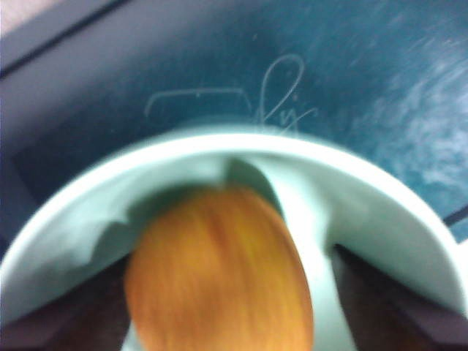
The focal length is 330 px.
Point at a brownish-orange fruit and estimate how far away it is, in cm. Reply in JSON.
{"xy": [215, 278], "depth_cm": 8.4}
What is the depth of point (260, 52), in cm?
13.0
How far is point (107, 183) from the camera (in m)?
0.098
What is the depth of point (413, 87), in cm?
13.6
